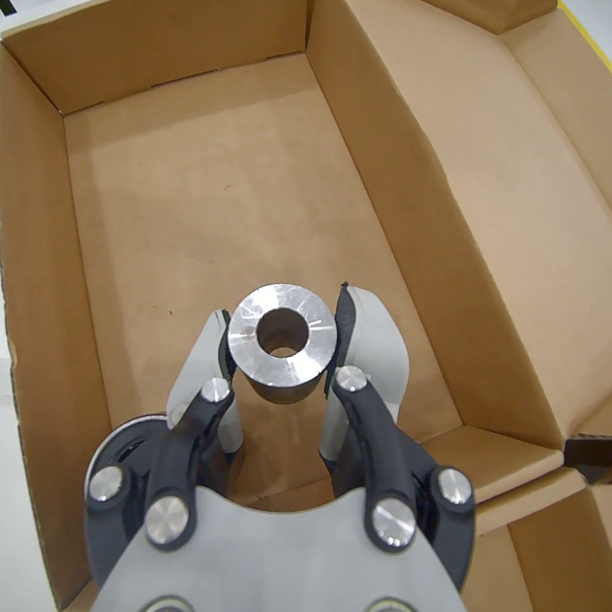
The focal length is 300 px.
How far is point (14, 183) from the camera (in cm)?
15.3
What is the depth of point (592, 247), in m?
0.175
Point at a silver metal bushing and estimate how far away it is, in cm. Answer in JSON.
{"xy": [292, 376], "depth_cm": 10.1}
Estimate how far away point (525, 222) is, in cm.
15.0
